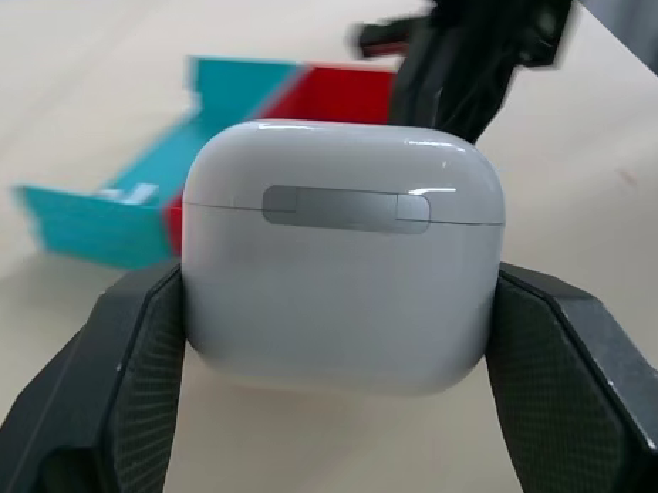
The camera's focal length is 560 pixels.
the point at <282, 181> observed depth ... 0.086 m.
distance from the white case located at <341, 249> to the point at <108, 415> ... 0.042 m.
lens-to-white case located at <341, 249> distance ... 0.087 m.
